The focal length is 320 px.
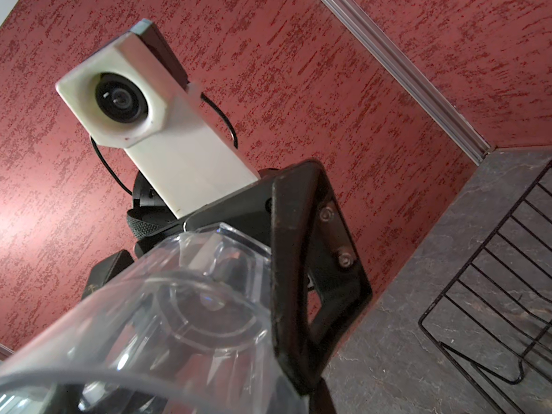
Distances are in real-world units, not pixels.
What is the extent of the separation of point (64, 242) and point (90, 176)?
14.9 centimetres

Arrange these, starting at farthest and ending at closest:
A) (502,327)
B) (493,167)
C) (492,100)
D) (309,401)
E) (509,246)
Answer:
(493,167) → (492,100) → (509,246) → (502,327) → (309,401)

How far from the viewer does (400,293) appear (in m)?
0.670

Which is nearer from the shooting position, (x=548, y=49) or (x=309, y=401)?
(x=309, y=401)

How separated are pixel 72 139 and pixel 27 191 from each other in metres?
0.139

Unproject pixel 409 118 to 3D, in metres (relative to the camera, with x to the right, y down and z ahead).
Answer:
(0.321, -0.198, 0.745)

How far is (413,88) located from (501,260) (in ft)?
1.323

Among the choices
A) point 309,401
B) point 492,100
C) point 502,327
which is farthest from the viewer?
point 492,100

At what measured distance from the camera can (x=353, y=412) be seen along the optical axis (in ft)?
1.886

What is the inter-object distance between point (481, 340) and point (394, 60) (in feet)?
1.818

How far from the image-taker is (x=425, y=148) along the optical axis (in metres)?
0.757

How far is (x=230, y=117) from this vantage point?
0.712 metres

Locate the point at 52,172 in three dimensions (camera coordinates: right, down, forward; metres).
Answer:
(-0.466, -0.067, 0.696)

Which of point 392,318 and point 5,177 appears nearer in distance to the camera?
point 392,318

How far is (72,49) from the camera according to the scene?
67.2 cm

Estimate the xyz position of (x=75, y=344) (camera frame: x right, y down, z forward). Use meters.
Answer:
(-0.042, 0.028, 0.069)

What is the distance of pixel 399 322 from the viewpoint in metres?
0.614

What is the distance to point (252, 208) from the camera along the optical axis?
5.34 inches

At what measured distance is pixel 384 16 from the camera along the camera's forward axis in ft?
2.111

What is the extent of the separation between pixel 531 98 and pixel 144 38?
2.142 ft

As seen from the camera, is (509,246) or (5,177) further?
(5,177)

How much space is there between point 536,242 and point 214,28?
705 mm

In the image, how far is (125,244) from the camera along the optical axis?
72.8 cm
